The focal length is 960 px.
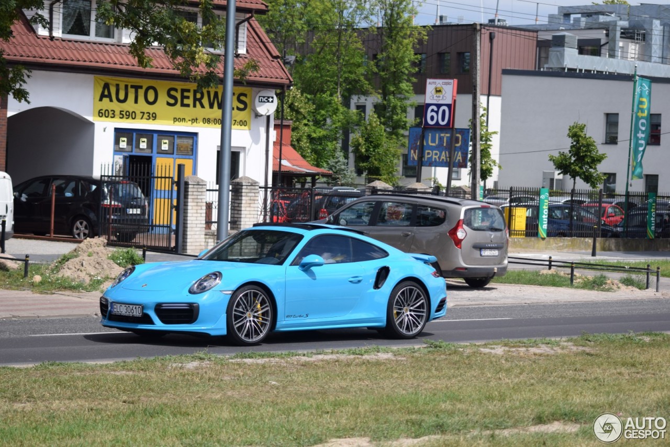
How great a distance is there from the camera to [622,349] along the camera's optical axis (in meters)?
10.8

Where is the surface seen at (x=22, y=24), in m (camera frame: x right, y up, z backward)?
(-9.54, 6.08, -29.28)

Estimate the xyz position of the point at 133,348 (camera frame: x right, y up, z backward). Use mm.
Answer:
(-2166, -1341, -10312)

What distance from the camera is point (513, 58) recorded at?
71438 mm

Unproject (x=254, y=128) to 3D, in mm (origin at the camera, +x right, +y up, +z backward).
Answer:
(-2717, 3221, -32406)

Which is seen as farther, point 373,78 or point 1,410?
point 373,78

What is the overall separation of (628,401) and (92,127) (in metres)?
25.0

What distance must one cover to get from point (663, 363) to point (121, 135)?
76.7ft

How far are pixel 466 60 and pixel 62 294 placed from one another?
58906mm

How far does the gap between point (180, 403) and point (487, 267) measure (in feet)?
40.7

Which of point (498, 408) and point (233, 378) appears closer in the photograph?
point (498, 408)

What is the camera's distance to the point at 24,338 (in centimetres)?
1105

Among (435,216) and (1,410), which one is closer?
(1,410)

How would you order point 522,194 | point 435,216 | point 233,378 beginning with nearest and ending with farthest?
point 233,378 < point 435,216 < point 522,194

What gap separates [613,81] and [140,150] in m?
39.9

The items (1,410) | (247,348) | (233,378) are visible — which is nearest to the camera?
(1,410)

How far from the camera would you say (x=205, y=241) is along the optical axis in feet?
84.5

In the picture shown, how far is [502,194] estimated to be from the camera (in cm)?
4097

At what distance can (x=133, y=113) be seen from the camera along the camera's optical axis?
30406mm

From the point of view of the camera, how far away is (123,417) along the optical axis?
6.41 metres

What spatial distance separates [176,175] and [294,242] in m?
16.4

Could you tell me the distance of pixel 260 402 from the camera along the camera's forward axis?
7121 millimetres

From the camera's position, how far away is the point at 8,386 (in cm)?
736
